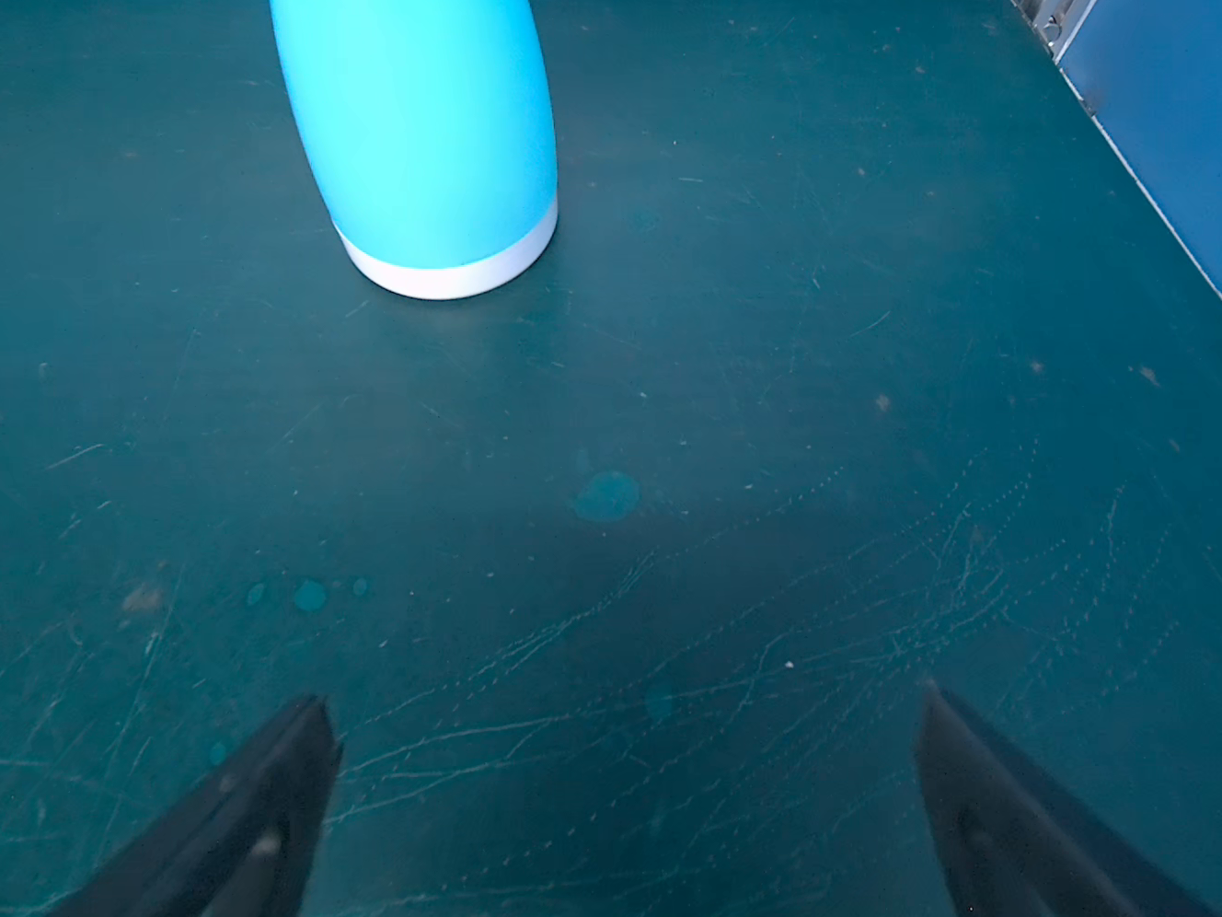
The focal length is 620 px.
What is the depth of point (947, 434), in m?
0.21
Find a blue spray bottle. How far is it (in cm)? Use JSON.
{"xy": [407, 41], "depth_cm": 16.5}
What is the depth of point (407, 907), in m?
0.14
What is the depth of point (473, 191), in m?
0.20
